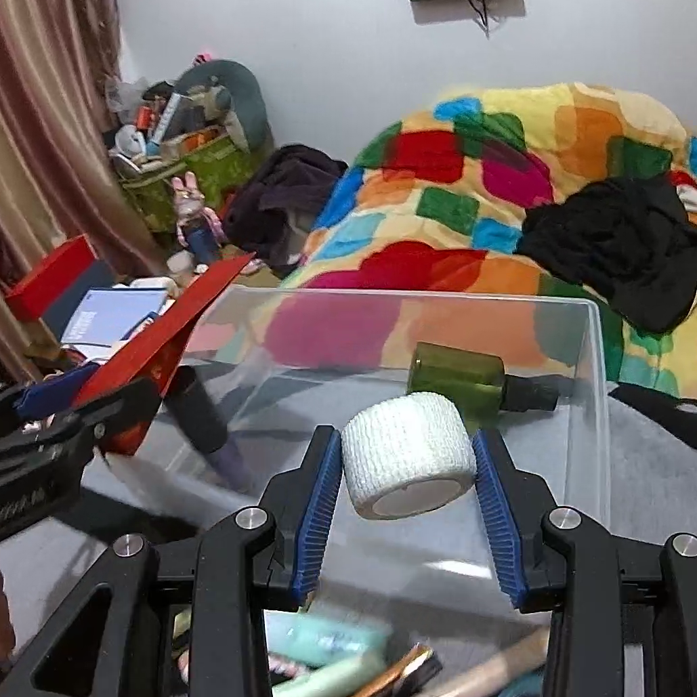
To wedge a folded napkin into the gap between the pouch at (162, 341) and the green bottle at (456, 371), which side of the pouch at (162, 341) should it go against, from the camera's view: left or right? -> right
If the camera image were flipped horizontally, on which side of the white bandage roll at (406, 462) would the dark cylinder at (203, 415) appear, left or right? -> right
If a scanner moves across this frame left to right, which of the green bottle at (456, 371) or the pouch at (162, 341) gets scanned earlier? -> the pouch
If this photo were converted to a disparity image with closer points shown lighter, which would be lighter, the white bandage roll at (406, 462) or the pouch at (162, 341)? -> the white bandage roll
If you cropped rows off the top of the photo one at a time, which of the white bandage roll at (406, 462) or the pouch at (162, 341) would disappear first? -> the pouch
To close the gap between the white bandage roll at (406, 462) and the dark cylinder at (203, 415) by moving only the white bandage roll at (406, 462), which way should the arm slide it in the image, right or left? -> left
